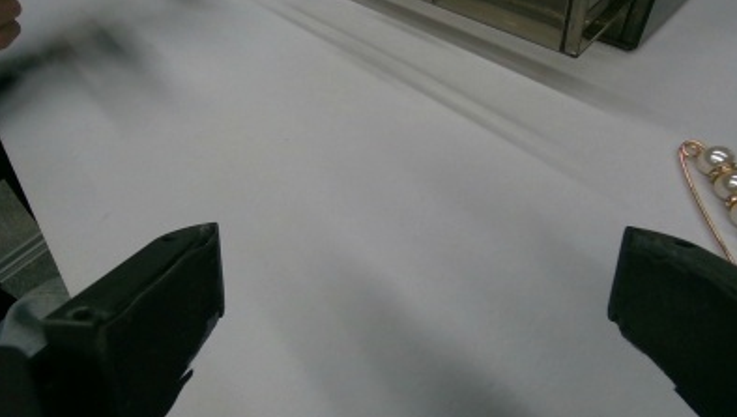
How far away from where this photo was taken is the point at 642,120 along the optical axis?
18.1 centimetres

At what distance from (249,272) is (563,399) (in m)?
0.133

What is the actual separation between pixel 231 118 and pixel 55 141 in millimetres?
132

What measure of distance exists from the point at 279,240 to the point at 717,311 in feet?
0.517

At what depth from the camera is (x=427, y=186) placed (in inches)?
7.34

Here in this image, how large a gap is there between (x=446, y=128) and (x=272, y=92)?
11.2cm

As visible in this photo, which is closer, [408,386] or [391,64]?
[408,386]

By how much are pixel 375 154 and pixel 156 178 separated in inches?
5.02

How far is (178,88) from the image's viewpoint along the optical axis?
27.3 centimetres

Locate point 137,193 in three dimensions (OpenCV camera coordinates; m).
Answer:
(-0.129, -0.008, 0.228)

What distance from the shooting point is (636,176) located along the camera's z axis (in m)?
0.166

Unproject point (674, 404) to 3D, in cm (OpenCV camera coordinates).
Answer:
(9.4, 6.0, 12.3)

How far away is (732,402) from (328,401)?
0.116m

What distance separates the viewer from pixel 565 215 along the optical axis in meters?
0.164

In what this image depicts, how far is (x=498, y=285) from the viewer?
0.155m

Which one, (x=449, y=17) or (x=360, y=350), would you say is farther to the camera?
(x=449, y=17)

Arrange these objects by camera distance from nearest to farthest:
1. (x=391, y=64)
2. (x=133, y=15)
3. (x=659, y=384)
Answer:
(x=659, y=384) → (x=391, y=64) → (x=133, y=15)

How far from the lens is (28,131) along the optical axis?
0.938ft

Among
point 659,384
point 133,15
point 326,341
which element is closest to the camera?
point 659,384

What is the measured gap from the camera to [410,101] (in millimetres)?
218

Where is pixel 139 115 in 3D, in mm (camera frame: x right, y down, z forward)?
(-151, -62, 267)

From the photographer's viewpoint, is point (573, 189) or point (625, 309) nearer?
point (625, 309)

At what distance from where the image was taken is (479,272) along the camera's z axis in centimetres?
15.9
